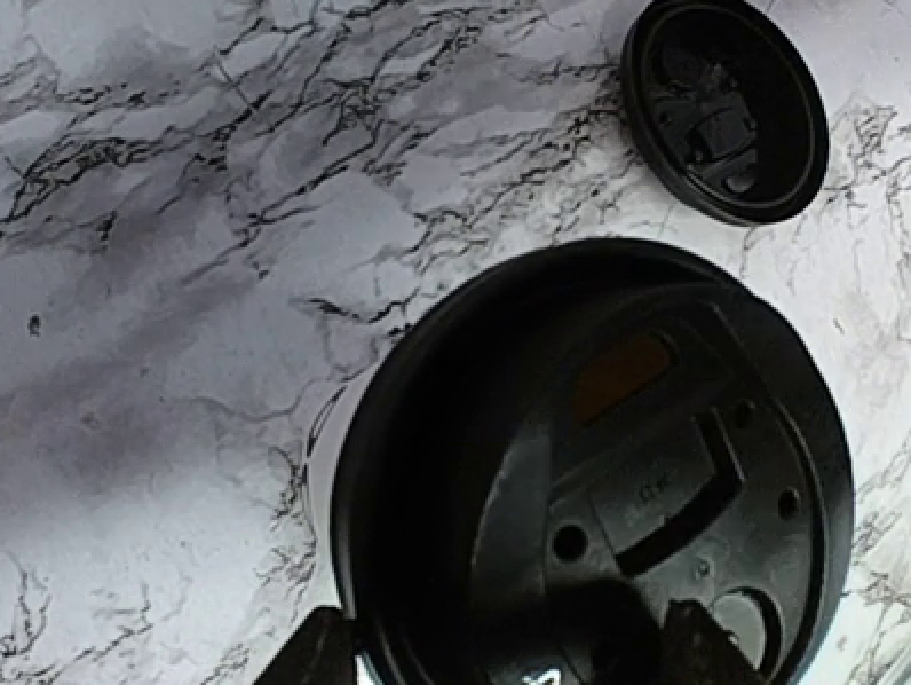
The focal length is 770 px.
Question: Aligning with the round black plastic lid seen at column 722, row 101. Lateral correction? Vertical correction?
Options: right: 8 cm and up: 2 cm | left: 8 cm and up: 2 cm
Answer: right: 8 cm and up: 2 cm

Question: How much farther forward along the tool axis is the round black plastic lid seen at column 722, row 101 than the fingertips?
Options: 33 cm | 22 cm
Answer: 22 cm

